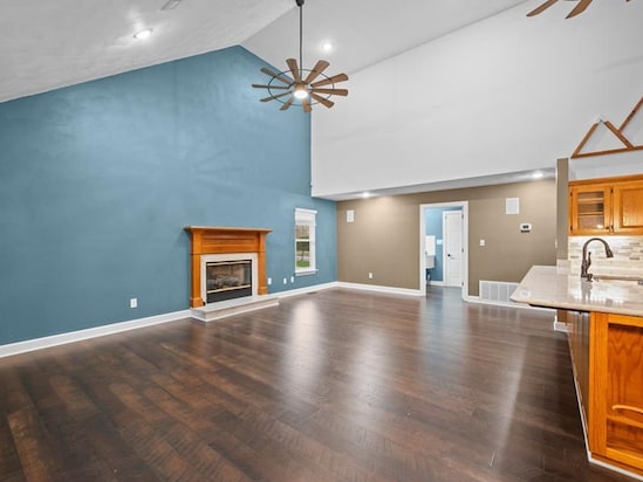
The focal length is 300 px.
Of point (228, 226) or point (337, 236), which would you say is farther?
point (337, 236)

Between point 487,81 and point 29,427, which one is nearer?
point 29,427

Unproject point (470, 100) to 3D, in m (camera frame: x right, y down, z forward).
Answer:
(2.67, -2.56, 5.61)

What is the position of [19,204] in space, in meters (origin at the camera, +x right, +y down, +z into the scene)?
(-3.57, -0.44, 3.26)

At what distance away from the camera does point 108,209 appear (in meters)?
4.02

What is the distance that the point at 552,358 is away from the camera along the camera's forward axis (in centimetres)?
341

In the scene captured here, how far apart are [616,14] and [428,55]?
102 inches

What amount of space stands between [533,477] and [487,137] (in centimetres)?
518

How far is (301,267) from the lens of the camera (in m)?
7.60

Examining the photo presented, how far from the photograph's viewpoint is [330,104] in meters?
4.56

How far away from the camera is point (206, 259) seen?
17.1 feet

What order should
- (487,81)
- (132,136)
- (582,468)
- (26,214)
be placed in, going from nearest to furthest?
(582,468), (26,214), (132,136), (487,81)

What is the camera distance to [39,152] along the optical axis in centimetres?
340

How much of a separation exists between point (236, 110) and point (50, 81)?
3.15m

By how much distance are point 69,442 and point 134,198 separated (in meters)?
3.39

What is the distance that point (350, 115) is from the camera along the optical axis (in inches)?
281

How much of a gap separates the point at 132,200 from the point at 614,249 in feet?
23.0

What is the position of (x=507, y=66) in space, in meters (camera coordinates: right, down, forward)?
(3.13, -2.98, 5.30)

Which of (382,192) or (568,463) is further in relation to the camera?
(382,192)

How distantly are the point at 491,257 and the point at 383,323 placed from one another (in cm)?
312

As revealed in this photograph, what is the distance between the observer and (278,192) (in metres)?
6.83

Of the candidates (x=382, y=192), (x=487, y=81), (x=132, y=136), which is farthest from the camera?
(x=382, y=192)

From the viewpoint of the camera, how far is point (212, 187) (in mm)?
5422
